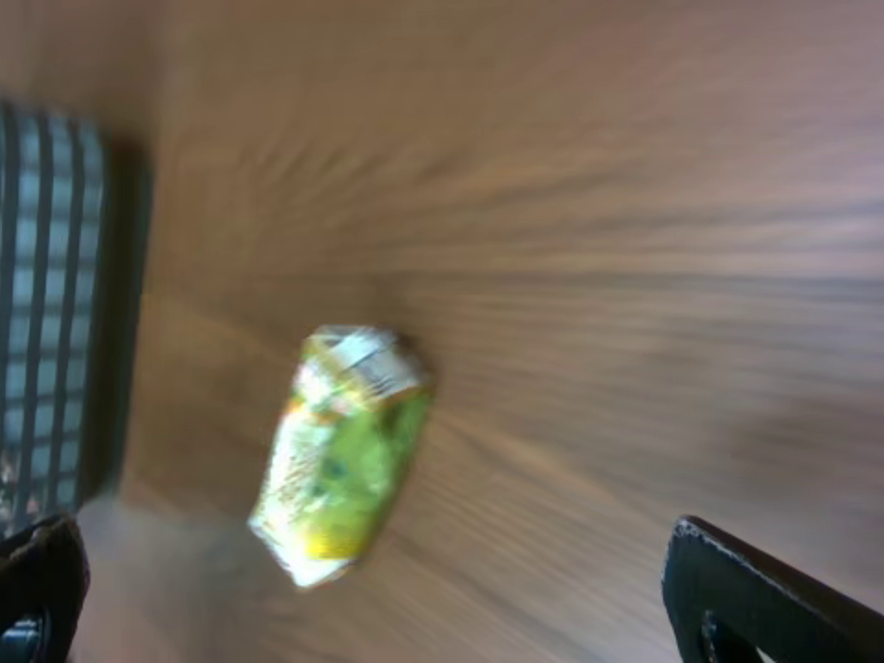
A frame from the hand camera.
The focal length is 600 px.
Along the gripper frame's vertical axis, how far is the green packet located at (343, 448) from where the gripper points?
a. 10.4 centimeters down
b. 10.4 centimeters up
a
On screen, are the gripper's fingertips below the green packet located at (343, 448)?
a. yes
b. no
a
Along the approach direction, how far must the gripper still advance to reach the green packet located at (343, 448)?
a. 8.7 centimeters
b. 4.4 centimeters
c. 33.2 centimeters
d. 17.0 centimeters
d
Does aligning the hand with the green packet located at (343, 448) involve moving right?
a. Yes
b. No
b
